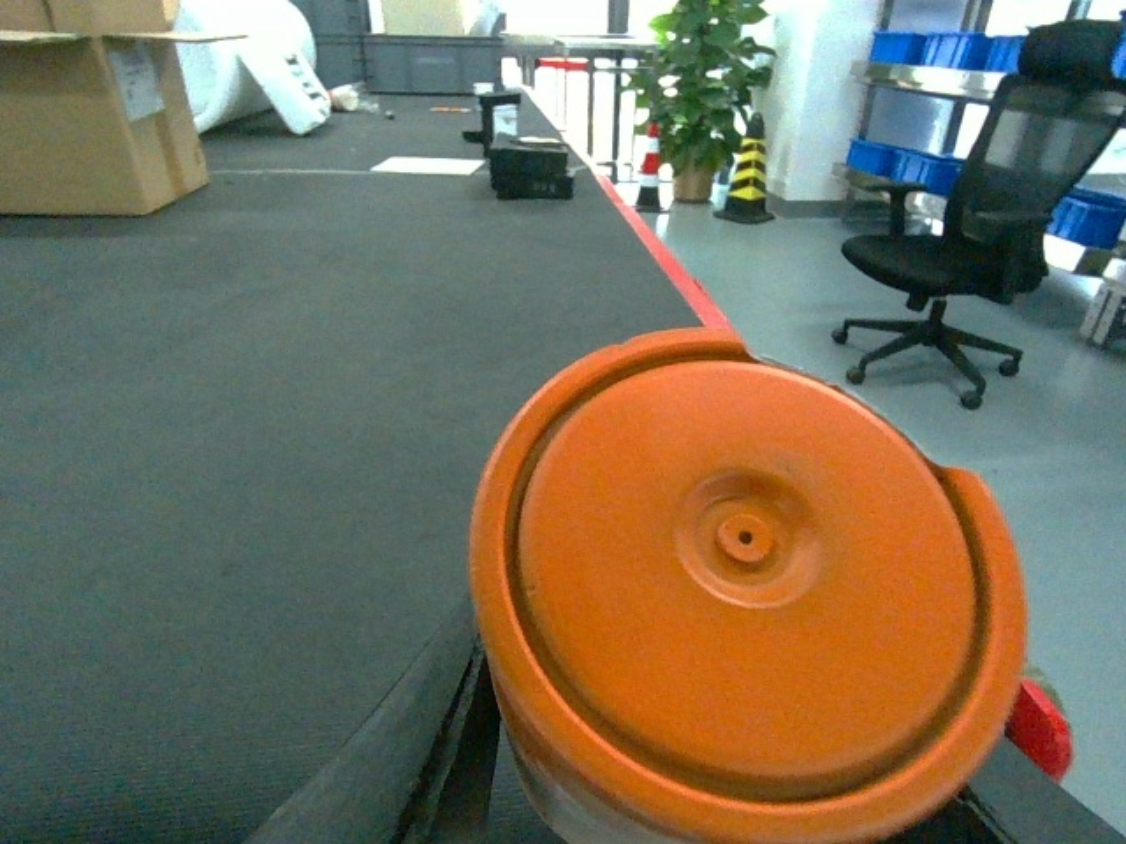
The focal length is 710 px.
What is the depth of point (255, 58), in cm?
172.2
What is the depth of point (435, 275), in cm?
90.2
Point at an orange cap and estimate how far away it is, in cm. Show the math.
Location: (752, 611)
Endpoints: (486, 475), (991, 743)
Apparent span = √((991 - 486)² + (743 - 475)²) = 572 px
Actual span ≈ 5.0 cm
Depth = focal length · actual span / apparent span = 710 · 5.0 / 572 = 6.2 cm
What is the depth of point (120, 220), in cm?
108.2
